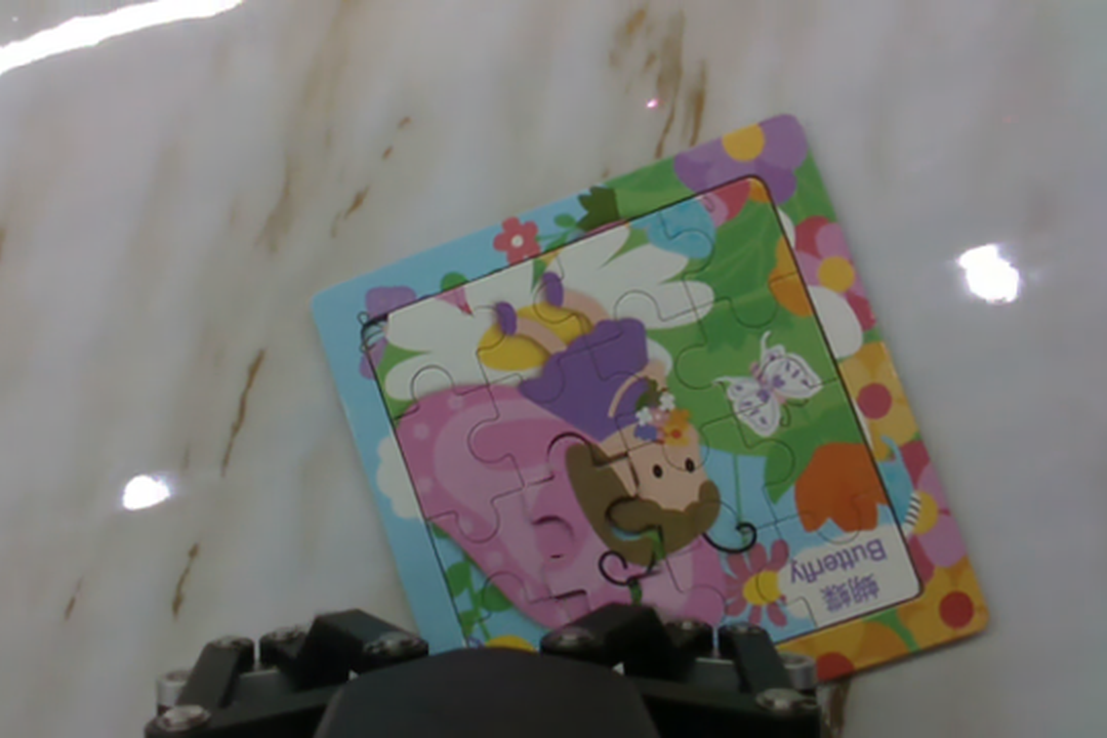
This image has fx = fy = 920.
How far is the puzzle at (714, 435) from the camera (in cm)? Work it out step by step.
Actual span ≈ 14.6 cm
Edge pixels: (398, 555), (890, 369)
Apparent span = √((890 - 398)² + (555 - 369)²) = 526 px
Depth = focal length · actual span / apparent span = 920 · 14.6 / 526 = 25.5 cm
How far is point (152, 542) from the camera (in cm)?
27.9
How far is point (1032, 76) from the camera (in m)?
0.254
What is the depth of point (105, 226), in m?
0.286
